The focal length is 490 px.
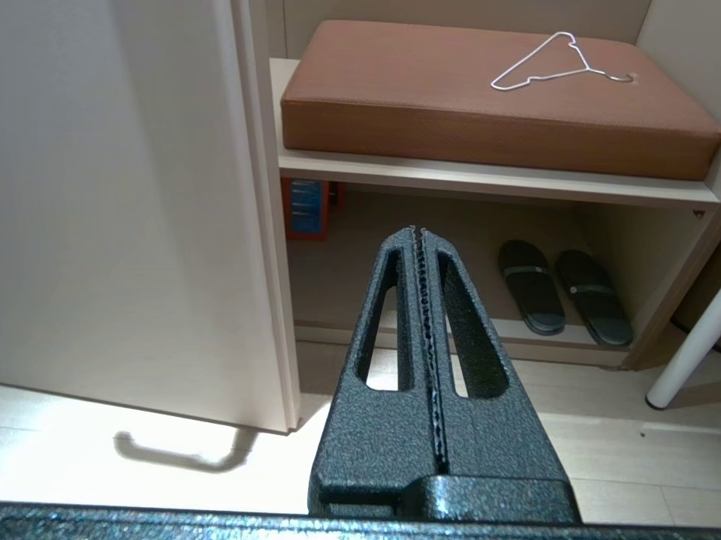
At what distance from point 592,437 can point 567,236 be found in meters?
0.524

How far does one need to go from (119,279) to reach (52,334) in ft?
0.747

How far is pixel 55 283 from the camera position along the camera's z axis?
714 mm

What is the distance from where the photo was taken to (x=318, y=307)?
105.4 cm

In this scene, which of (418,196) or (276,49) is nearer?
(276,49)

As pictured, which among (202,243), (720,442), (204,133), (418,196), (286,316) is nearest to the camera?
(204,133)

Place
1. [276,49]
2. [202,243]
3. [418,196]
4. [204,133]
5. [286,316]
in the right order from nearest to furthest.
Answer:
[204,133], [202,243], [286,316], [276,49], [418,196]

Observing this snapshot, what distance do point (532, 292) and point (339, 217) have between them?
512 mm

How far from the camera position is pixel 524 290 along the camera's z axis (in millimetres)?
1052

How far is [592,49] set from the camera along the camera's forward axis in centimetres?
96.6

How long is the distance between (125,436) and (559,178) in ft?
2.859

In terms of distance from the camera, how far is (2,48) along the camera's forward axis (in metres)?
0.489

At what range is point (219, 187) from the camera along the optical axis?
55.3cm

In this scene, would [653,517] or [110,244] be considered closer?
[110,244]

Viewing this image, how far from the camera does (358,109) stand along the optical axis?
0.750 meters

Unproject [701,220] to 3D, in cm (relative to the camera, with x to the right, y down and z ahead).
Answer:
(54.7, -7.9, 76.7)

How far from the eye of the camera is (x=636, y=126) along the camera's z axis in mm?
726

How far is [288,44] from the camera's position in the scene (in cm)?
113.7

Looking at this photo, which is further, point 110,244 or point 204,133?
point 110,244

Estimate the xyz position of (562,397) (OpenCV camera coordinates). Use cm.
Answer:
(39.7, 25.2, 95.1)

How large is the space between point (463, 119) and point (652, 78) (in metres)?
0.396

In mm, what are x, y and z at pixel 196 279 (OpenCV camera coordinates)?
(-223, 12, 658)

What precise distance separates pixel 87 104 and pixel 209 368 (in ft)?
1.430
